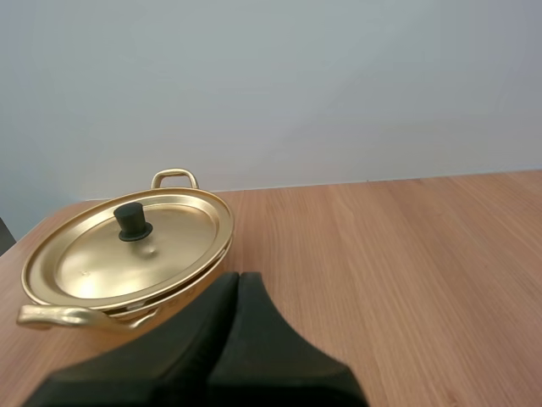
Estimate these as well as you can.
Between the black knob located at (132, 220) and the surface at (288, 73), the one that comes first in depth is the black knob located at (132, 220).
In camera coordinates, the surface at (402, 374) has a depth of 0.233 m.
The depth of the surface at (347, 220) exceeds that of the pot located at (102, 264) by 0.158 m.
From the surface at (402, 374) to the surface at (347, 220) it is 0.203 m.
The surface at (473, 43) is at a depth of 0.403 m.
The surface at (362, 125) appears at a camera distance of 0.456 m.
From the lens, the surface at (263, 152) is about 0.476 m away.
